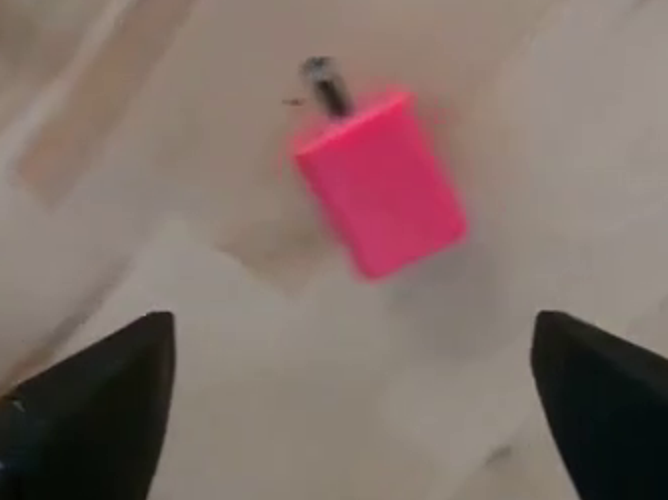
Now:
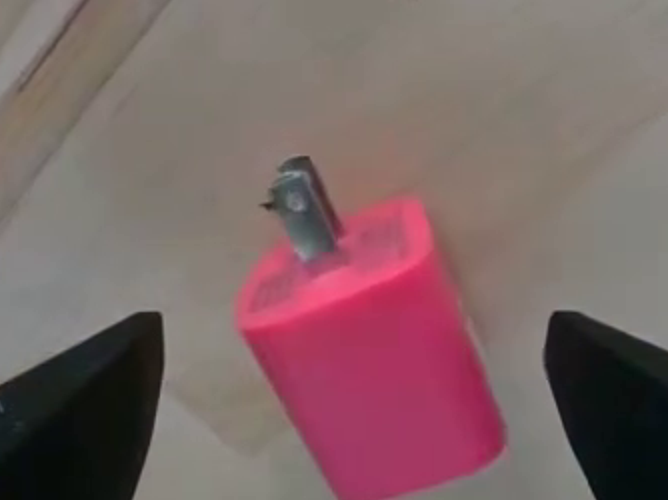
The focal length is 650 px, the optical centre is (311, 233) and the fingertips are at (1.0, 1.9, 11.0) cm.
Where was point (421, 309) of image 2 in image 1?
[412, 130]
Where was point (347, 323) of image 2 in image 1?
[366, 143]
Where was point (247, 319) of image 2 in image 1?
[297, 149]
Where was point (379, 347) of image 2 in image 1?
[387, 158]
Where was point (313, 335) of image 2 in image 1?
[343, 151]
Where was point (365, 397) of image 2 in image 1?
[381, 195]
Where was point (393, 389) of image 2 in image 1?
[398, 186]
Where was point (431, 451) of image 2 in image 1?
[424, 227]
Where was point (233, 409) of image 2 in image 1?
[278, 260]
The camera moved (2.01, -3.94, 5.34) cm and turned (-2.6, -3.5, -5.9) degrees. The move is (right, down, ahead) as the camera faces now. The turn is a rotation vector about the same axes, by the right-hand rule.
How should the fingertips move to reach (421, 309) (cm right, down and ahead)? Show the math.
Match in image 1: (412, 130)
Lens distortion: small
With the camera's turn undone = (412, 130) rotated by (2.6, 3.5, 5.9) degrees = (466, 111)
Parallax in y = 111 - 309 = -198 px
Pixels from centre = 111 - 233 = -122 px
Depth = (focal length * move down - pixels from centre * move ahead) / parallax = (650 * (-3.94) - (-122) * 5.34) / (-198) = (-2561 - (-651.48)) / (-198) = -1909.52 / (-198) = 9.6 cm
Right of the camera = (x - centre x) * depth / focal length = (421 - 311) * 9.6 / 650 = 1.6 cm
Down from the camera = (y - centre y) * depth / focal length = (309 - 233) * 9.6 / 650 = 1.1 cm
From the fingertips = (right, down, depth) - fingertips = (1.6, 1.1, 9.6) - (1.0, 1.9, 11.0) = (0.6, -0.8, -1.4) cm
Is that point where the fingertips would close? maybe
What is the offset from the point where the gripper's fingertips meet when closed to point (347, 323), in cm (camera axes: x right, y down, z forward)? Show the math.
Match in image 1: (366, 143)
Lens distortion: small
With the camera's turn undone = (366, 143) rotated by (2.6, 3.5, 5.9) degrees = (417, 120)
Parallax in y = 120 - 323 = -203 px
Pixels from centre = 120 - 233 = -113 px
Depth = (focal length * move down - pixels from centre * move ahead) / parallax = (650 * (-3.94) - (-113) * 5.34) / (-203) = (-2561 - (-603.42)) / (-203) = -1957.58 / (-203) = 9.6 cm
Right of the camera = (x - centre x) * depth / focal length = (347 - 311) * 9.6 / 650 = 0.5 cm
Down from the camera = (y - centre y) * depth / focal length = (323 - 233) * 9.6 / 650 = 1.3 cm
From the fingertips = (right, down, depth) - fingertips = (0.5, 1.3, 9.6) - (1.0, 1.9, 11.0) = (-0.5, -0.6, -1.4) cm
Is that point where the fingertips would close? yes
